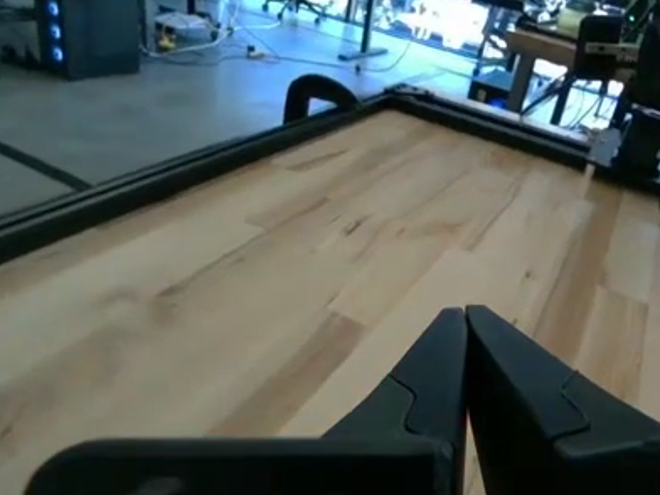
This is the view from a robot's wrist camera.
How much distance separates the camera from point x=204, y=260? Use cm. Around 41.6 cm.
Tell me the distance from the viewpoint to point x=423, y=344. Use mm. That's 86 mm.
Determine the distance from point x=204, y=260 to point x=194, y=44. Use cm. The distance is about 409.6 cm.
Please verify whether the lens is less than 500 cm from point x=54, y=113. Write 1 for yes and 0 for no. 1
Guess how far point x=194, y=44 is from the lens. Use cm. Roughly 412.7 cm from the viewpoint.
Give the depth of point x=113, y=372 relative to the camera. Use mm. Estimated at 315 mm.
